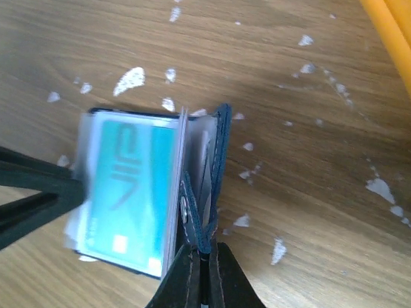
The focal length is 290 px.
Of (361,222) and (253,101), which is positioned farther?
(253,101)

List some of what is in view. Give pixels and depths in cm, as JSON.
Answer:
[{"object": "holder", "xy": [219, 140], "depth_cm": 13.0}]

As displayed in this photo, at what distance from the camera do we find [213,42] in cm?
17.4

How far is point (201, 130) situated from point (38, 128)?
15.0cm

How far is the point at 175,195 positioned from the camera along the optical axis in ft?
0.535

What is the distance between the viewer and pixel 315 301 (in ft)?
0.475

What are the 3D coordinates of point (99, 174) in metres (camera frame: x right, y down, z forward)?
(-0.069, 0.014, 0.187)

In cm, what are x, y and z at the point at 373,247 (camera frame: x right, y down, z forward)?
(8.0, 4.5, 13.6)

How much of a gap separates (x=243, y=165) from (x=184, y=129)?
39mm

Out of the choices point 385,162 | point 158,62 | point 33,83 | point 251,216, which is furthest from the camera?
point 33,83

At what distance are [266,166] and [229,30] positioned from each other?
0.082 metres

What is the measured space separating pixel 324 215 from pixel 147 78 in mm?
135

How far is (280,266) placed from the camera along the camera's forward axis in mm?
153

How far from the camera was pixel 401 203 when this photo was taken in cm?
13.3

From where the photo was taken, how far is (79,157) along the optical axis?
20.4cm

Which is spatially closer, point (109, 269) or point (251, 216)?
point (251, 216)

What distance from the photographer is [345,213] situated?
0.142 meters

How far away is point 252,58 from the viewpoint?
0.539 feet
